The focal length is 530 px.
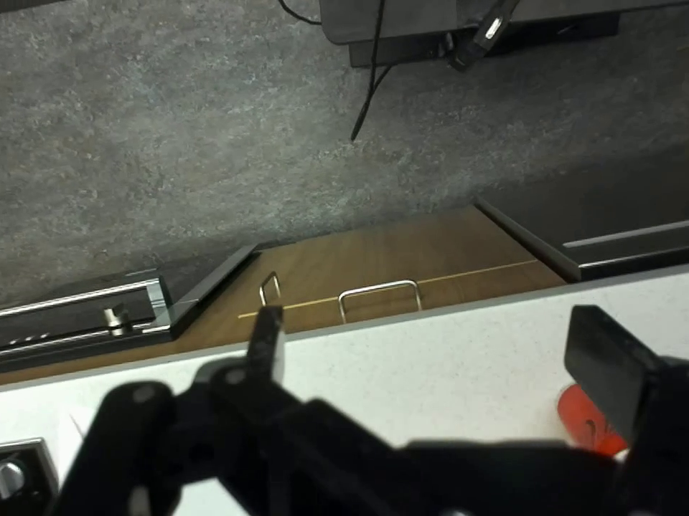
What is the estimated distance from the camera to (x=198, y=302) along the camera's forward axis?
86.9 cm

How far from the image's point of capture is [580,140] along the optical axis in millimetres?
1303

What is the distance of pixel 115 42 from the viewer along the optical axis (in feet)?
4.444

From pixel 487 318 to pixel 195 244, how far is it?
3.514ft

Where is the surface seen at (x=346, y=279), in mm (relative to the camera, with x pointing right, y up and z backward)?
(2, -36, -856)

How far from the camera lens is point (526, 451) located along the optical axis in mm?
97

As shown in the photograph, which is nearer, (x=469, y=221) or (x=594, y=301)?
(x=594, y=301)

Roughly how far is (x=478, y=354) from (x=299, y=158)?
0.919 meters

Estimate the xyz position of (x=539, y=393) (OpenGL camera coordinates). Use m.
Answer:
(0.211, -0.147, -0.582)

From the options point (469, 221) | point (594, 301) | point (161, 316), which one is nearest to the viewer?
point (594, 301)

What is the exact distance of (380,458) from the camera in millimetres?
85

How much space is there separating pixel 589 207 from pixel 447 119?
0.522 metres

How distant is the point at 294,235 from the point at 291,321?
73.8 cm

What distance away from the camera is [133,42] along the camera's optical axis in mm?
1349

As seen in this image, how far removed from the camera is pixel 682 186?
897mm

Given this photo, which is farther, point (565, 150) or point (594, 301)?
point (565, 150)

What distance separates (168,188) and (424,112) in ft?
2.347

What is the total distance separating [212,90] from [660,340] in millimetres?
1166

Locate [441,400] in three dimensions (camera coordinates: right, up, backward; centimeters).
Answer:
(10.8, -16.1, -59.5)

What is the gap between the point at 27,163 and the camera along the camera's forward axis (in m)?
1.467

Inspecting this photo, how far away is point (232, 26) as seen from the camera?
1317 millimetres

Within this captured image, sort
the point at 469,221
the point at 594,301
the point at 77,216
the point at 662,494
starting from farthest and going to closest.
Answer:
the point at 77,216 > the point at 469,221 > the point at 594,301 > the point at 662,494

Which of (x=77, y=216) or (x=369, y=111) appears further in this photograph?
(x=77, y=216)
